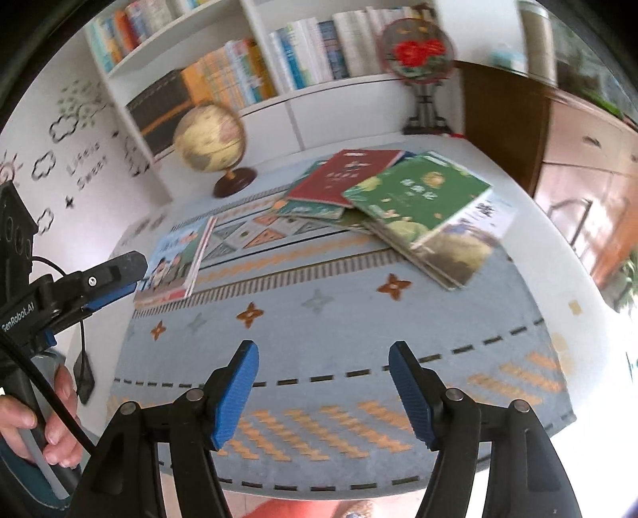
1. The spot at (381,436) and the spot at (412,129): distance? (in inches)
Best guess: 28.6in.
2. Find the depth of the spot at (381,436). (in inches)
7.8in or so.
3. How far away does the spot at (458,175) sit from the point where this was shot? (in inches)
The camera is 14.4in from the spot at (458,175).
